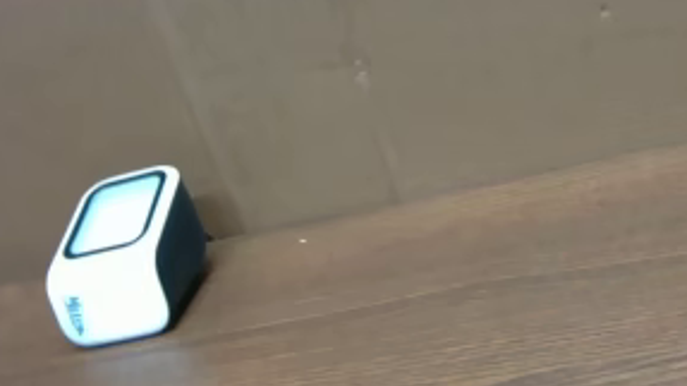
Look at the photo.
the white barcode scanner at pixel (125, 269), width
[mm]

118

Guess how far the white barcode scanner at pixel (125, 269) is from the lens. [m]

0.547

